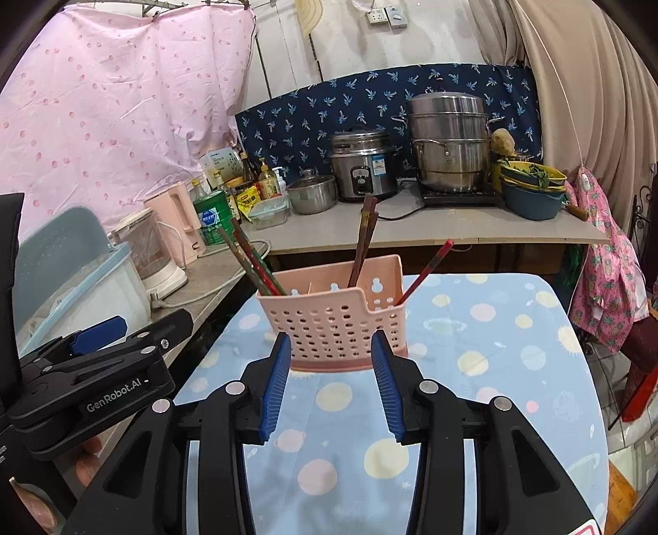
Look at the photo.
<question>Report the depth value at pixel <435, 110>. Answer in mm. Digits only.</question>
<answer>581</answer>
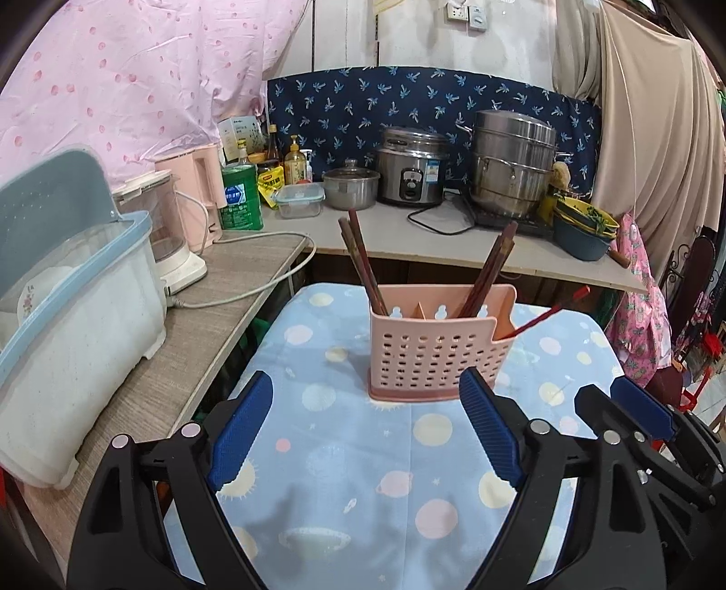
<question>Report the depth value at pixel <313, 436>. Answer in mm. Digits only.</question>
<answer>312</answer>
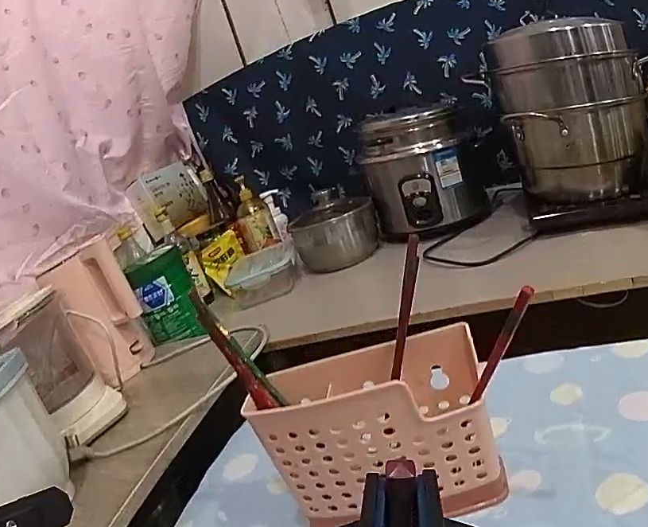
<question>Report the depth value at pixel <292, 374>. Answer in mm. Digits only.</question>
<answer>419</answer>
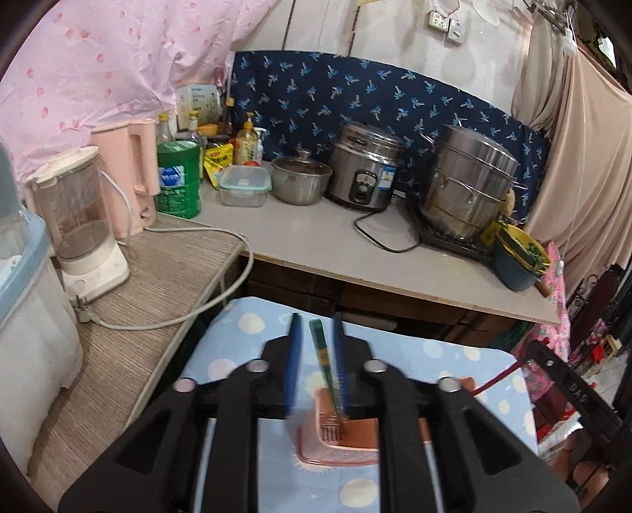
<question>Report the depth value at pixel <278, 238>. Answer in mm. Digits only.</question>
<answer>564</answer>
